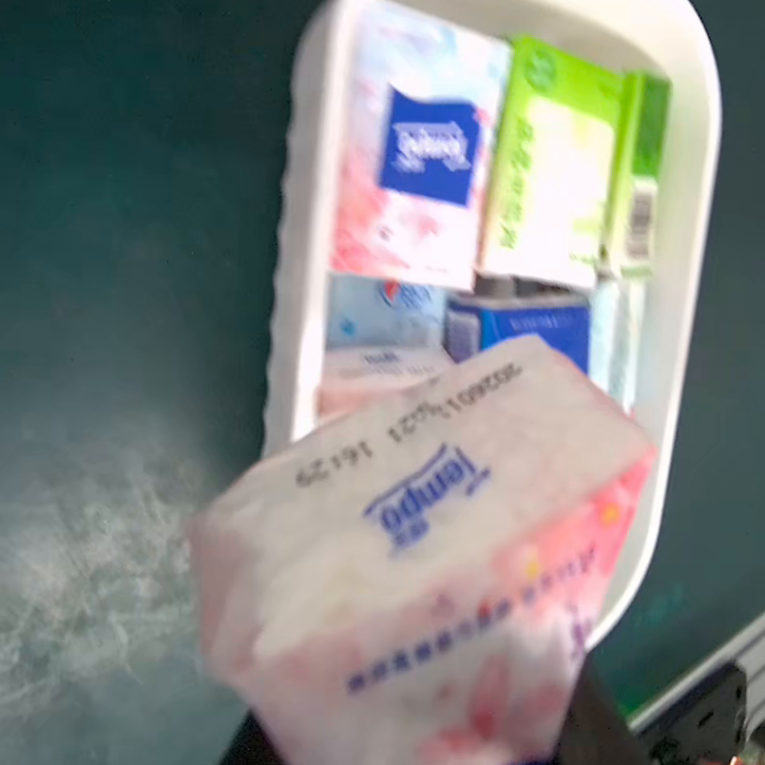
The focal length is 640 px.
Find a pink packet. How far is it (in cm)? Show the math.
Pixel: (422, 553)
Edges: (271, 739), (625, 538)
Apparent size = √((625 - 271)² + (739 - 538)²) = 407 px
Real size ≈ 4.0 cm
Distance from the camera = focal length · real size / apparent size = 640 · 4.0 / 407 = 6.3 cm
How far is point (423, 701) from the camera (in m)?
0.061
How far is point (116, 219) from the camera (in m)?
0.199
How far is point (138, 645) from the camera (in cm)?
22.4
